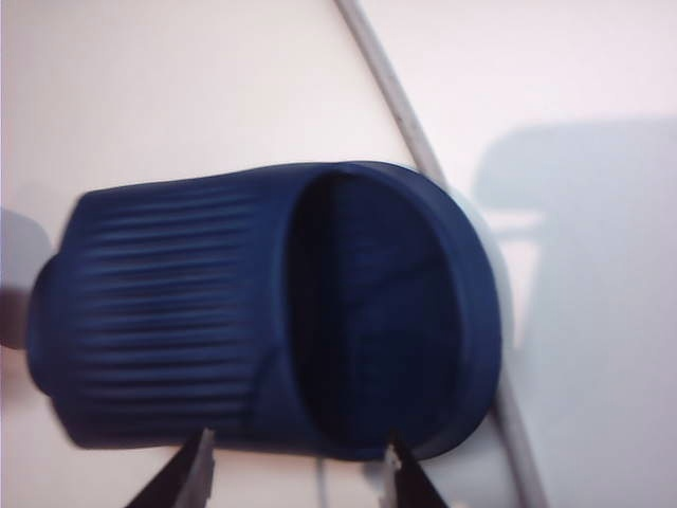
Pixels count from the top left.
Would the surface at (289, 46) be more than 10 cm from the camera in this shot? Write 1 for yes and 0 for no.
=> 1
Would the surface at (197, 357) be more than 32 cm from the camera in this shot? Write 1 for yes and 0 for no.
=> 0
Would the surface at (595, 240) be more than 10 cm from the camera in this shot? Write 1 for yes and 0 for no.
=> 1
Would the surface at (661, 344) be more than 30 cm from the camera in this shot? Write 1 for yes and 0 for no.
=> 0
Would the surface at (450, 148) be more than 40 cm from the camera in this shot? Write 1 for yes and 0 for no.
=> 0
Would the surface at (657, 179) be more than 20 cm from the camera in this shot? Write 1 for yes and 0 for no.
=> 0
